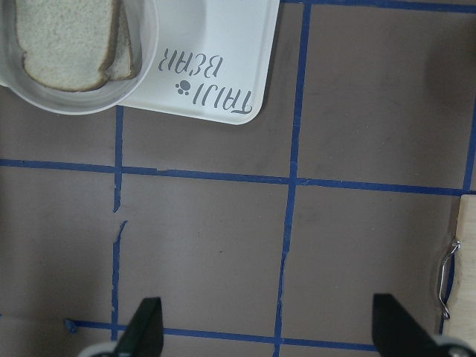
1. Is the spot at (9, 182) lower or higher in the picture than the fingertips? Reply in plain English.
In the picture, the spot at (9, 182) appears higher than the fingertips.
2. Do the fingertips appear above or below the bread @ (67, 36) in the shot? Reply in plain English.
In the shot, the fingertips are below the bread @ (67, 36).
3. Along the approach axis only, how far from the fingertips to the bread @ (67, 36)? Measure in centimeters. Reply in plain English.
Something like 26.5 centimetres.
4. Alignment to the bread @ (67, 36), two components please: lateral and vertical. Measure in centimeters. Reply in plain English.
Approximately 21.4 centimetres to the left and 19.5 centimetres up.
